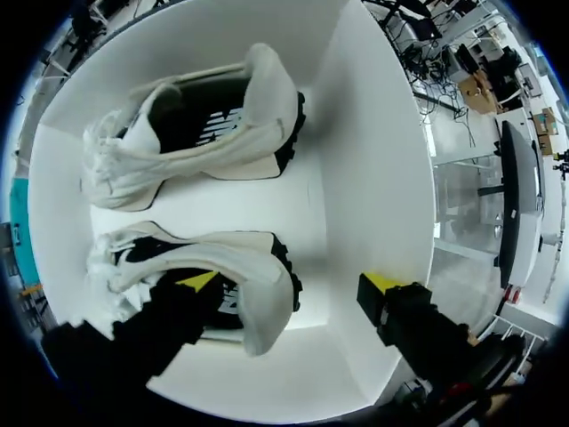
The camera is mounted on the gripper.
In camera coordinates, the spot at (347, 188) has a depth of 14.5 centimeters.
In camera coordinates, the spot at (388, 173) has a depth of 9.3 centimeters.
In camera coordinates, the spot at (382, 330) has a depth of 6.4 centimeters.
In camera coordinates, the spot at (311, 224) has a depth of 19.6 centimeters.
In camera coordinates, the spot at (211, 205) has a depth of 19.0 centimeters.
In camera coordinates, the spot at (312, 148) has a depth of 19.3 centimeters.
